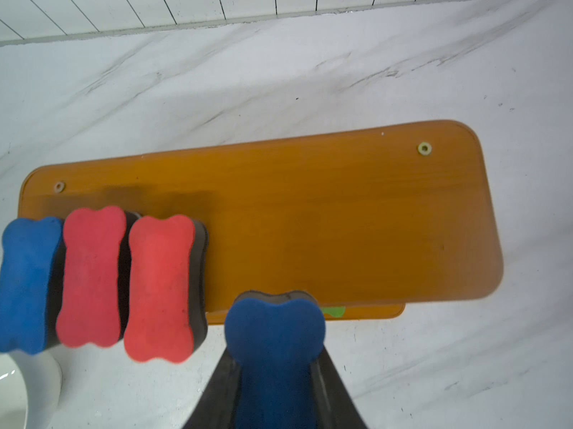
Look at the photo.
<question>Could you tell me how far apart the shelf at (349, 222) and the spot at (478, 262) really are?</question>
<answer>7.2 cm</answer>
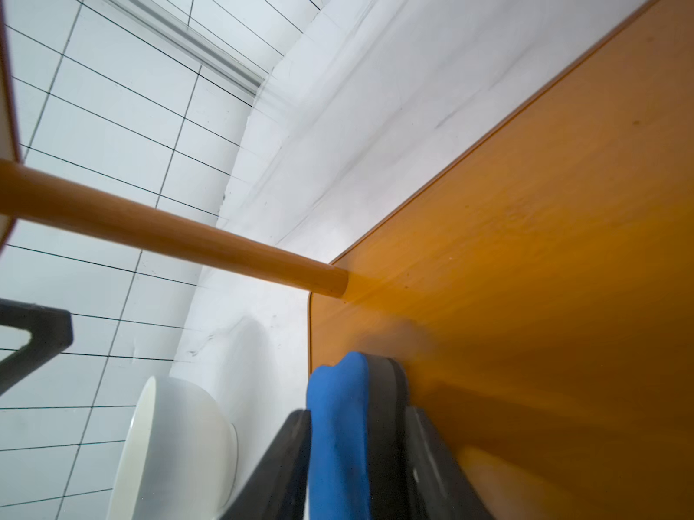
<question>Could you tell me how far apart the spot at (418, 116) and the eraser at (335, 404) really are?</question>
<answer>13.9 cm</answer>
